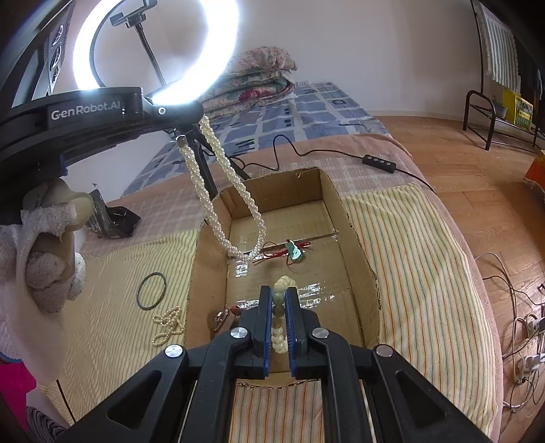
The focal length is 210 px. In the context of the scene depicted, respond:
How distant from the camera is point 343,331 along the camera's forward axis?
0.621 ft

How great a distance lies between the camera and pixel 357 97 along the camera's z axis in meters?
1.215

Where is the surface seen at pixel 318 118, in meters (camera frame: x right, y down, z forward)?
(0.154, -0.409, 0.630)

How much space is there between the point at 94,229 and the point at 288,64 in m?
1.038

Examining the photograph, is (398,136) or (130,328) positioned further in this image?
(398,136)

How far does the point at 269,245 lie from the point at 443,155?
47.36 inches

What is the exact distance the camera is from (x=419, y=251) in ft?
0.727

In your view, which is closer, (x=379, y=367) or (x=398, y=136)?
(x=379, y=367)

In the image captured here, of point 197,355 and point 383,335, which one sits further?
point 383,335

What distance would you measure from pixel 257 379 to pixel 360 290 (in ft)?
0.513

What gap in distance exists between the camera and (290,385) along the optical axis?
0.125 m

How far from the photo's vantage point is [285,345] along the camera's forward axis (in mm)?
111

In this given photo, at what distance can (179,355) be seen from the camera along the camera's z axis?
2.43 inches

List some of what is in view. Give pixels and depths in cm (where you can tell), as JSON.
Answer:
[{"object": "open cardboard box", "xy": [341, 211], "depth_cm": 23.3}, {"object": "necklace", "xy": [209, 212]}, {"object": "small pearl strand", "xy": [169, 324]}, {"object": "red-cord pendant", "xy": [294, 251]}, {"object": "pink-strapped watch", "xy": [225, 319], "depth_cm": 20.8}, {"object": "dark bangle", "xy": [152, 291]}]

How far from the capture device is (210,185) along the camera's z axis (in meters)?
0.330

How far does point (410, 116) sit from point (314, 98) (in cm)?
102.5

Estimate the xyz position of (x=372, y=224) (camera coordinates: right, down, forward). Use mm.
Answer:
(135, -18, 269)

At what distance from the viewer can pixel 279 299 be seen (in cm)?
12.0
